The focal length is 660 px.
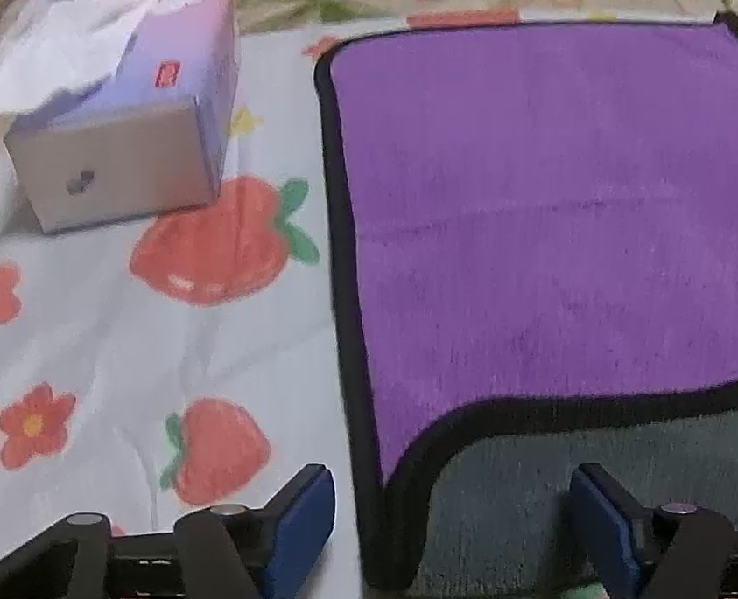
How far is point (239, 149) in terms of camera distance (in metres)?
0.32

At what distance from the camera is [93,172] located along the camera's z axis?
26.5 cm

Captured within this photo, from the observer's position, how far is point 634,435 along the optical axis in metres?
0.17

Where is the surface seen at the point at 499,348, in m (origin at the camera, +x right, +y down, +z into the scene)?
(0.043, 0.016, 0.214)

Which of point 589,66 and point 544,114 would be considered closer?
point 544,114

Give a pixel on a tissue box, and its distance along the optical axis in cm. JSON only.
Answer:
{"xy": [134, 135], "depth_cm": 25.5}

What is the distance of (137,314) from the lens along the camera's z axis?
0.24 meters

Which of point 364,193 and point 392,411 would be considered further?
point 364,193

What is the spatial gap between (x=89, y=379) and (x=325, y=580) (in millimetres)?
115

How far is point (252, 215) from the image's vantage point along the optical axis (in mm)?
278

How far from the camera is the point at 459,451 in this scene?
0.16 m

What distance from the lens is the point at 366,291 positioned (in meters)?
0.23

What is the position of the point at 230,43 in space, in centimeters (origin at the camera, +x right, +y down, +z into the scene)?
(-8.0, -14.3, 34.0)

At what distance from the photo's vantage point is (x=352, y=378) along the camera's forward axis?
209mm

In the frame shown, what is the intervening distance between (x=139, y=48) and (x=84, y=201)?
0.243 ft

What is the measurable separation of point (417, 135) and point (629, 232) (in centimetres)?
11.1

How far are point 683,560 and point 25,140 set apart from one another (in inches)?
10.92

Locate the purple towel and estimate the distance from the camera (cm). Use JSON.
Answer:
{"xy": [607, 196], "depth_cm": 26.5}

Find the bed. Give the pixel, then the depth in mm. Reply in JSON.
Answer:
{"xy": [38, 388], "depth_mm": 221}

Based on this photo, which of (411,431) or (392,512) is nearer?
(392,512)
